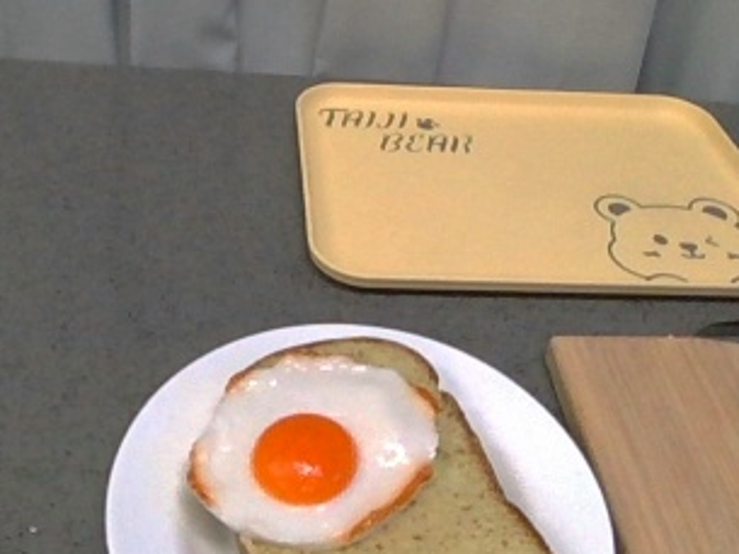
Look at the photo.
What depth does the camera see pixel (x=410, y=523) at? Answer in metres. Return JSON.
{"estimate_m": 0.367}
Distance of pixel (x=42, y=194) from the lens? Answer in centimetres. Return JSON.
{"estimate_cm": 58.5}
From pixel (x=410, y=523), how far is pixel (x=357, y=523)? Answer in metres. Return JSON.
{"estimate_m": 0.020}
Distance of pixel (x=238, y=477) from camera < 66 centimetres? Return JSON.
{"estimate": true}
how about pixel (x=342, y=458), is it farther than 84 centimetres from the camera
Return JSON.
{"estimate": false}
